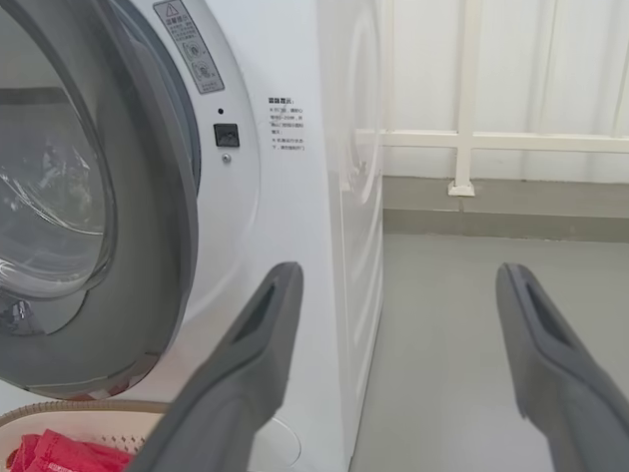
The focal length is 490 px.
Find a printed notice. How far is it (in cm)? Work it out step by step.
Location: (285, 112)
Opposite edges: (285, 97), (288, 150)
Span in the image = √((288 - 285)² + (150 - 97)²) = 53 px
Real span ≈ 4.6 cm
Depth = focal length × real span / span in the image = 490 × 4.6 / 53 = 42.5 cm
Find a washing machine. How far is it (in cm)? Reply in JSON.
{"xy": [62, 32], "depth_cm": 31.6}
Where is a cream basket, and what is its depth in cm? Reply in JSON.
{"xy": [125, 414], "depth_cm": 59.8}
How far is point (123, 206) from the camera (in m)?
0.364
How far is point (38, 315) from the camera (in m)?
0.499
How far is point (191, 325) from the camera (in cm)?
54.0
